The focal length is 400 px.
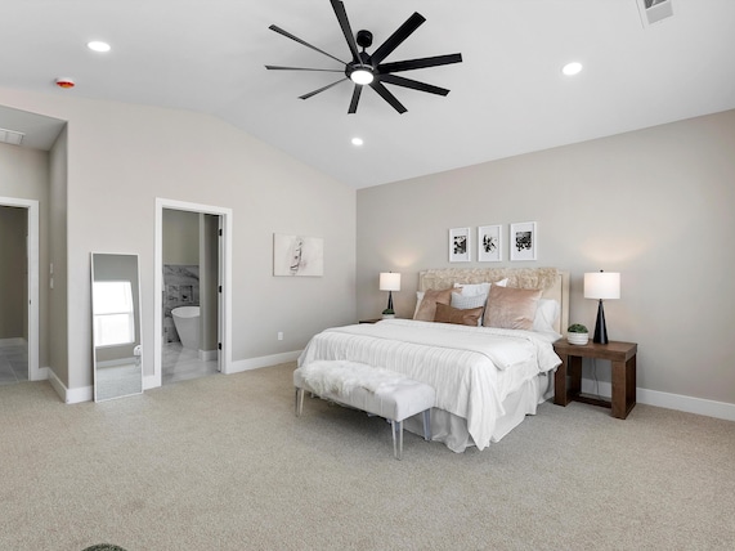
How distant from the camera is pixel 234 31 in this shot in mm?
3055

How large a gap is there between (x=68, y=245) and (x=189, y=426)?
2.18m

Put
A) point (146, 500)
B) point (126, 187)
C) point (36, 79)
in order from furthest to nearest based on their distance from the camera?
point (126, 187)
point (36, 79)
point (146, 500)

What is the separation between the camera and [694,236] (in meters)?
3.57

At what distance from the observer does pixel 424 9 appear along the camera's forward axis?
2.75 metres

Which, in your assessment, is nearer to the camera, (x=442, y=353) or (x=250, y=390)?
(x=442, y=353)

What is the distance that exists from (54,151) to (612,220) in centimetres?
604

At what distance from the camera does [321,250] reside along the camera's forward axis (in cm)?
602

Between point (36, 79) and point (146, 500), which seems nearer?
point (146, 500)

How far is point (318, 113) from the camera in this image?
4.41 meters

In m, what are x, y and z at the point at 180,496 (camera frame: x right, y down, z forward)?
(-1.04, 1.23, 2.23)

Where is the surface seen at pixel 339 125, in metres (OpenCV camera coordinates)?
(-0.33, -1.73, 4.62)

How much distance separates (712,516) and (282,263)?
477cm

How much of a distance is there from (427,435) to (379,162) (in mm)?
3743

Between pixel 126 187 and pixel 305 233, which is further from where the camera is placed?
pixel 305 233

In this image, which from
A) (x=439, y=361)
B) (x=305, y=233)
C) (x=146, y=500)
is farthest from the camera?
(x=305, y=233)

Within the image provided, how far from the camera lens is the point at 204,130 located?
4746mm

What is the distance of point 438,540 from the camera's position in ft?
6.13

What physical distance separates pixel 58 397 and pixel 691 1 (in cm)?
608

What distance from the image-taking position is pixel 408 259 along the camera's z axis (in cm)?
587

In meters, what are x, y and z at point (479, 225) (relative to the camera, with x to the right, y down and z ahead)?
(1.41, -0.63, 5.06)

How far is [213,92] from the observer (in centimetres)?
409

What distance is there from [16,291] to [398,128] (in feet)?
22.8
